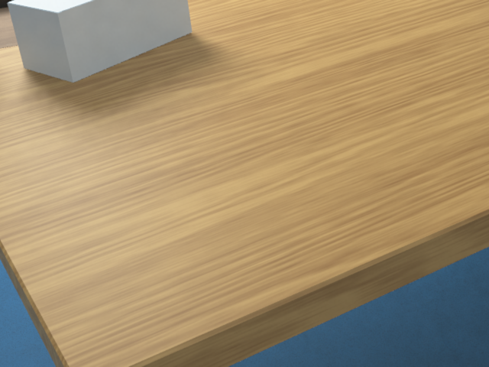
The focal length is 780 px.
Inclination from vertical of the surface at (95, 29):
0 degrees
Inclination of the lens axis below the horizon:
29 degrees
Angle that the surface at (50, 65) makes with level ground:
90 degrees
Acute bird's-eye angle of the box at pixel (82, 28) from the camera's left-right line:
47 degrees
